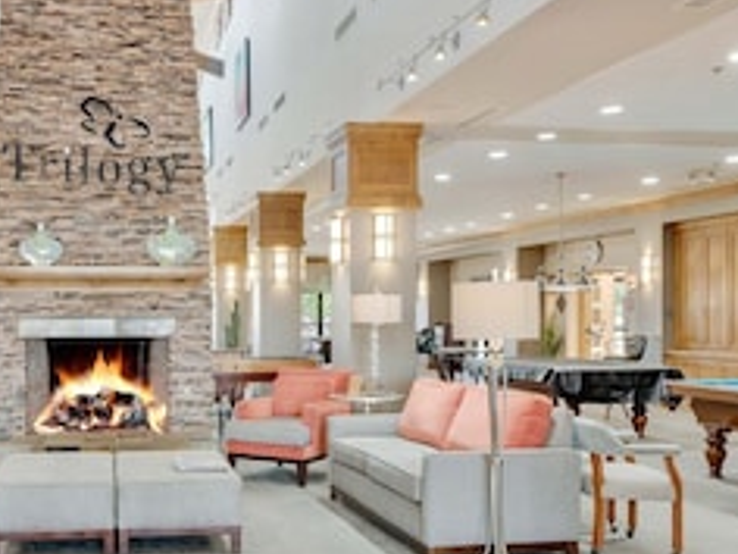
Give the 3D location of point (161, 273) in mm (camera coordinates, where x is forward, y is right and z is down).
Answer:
(9074, -2013, -24)

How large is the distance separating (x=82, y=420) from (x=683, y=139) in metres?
6.85

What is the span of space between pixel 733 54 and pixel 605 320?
12.1m

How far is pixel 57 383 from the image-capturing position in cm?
912

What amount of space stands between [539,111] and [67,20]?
14.8 ft

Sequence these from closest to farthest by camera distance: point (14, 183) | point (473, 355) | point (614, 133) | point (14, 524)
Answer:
point (14, 524) < point (473, 355) < point (14, 183) < point (614, 133)

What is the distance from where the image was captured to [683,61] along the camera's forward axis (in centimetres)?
766

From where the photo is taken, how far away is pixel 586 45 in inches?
265

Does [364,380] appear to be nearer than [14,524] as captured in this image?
No

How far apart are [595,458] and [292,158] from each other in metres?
7.32

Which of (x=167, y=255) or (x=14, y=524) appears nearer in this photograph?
(x=14, y=524)

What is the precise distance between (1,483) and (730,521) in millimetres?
4683

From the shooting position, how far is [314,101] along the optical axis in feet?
36.4

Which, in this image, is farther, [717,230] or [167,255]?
[717,230]

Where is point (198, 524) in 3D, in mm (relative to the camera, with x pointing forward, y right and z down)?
(5312, -972, 1399)

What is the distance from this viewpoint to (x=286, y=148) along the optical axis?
1269 centimetres

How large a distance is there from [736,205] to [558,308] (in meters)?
5.90

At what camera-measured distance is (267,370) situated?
1079 cm

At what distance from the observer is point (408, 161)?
9.31 meters

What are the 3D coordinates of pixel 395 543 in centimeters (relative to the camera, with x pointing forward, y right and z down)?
(574, 13, 158)

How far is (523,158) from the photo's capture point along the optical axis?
1192 cm

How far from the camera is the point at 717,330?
50.2 ft

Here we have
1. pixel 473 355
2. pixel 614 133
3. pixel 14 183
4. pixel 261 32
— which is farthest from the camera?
pixel 261 32
